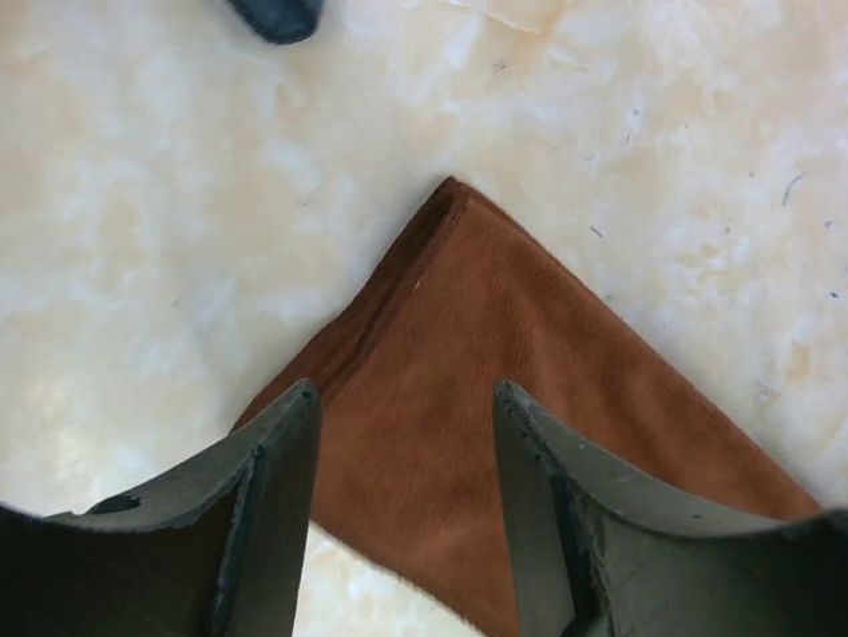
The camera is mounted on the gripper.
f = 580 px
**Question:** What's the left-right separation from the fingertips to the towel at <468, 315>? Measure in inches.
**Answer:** Relative to the jaws, the side-to-side position of the towel at <468, 315> is 1.0 inches right.

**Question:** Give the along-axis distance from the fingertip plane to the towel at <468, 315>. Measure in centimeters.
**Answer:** For the fingertips to be even with the towel at <468, 315>, the arm must advance 7.8 centimeters.

